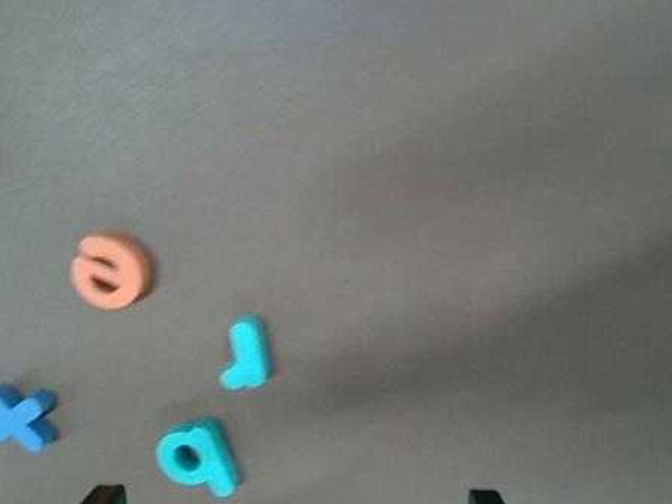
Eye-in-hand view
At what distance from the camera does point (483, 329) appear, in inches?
Around 8.1 inches.
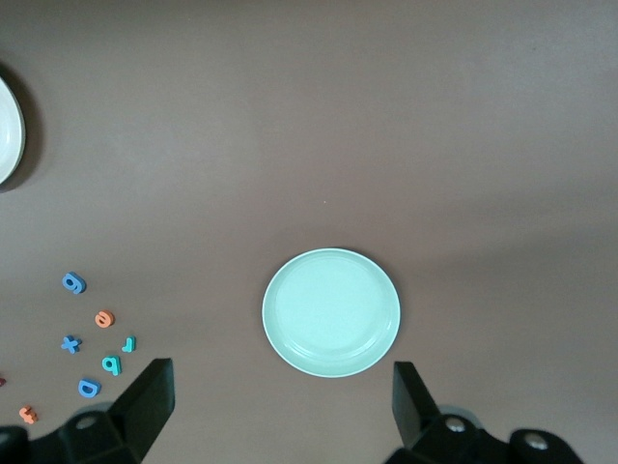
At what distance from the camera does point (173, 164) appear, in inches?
Around 21.0 inches.
